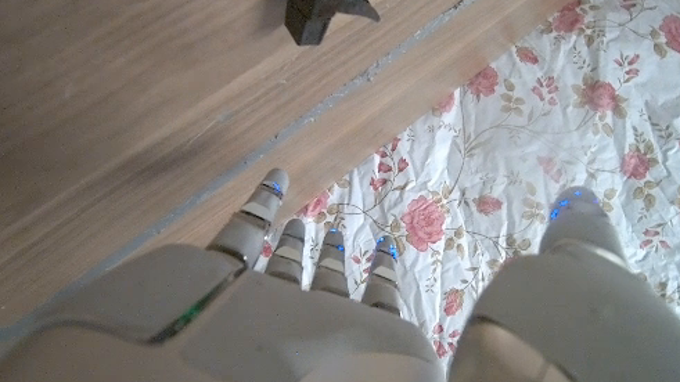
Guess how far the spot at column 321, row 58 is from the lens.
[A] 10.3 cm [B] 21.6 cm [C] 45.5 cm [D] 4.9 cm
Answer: [B] 21.6 cm
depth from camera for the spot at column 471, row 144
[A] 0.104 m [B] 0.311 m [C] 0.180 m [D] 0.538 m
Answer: [D] 0.538 m
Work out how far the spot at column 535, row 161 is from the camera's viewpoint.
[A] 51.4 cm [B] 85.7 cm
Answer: [A] 51.4 cm
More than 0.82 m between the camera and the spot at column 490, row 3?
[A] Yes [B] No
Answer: [B] No
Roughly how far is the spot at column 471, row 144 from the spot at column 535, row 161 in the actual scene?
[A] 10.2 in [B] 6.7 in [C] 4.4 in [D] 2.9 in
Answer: [C] 4.4 in
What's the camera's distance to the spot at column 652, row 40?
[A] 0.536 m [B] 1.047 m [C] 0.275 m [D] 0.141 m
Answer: [A] 0.536 m
